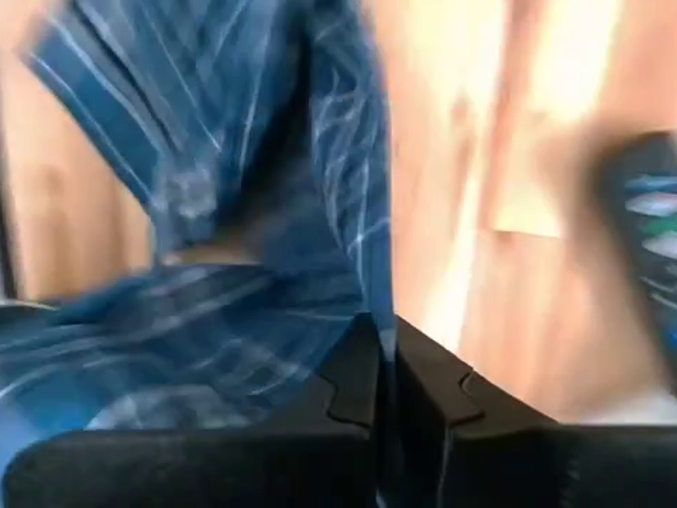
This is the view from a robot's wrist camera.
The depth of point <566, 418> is 25.2 cm.
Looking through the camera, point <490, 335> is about 25.0 cm away.
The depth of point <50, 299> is 32.1 cm.
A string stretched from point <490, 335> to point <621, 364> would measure 6.7 cm.
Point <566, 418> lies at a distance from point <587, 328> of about 5.5 cm.
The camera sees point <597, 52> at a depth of 20.2 cm.
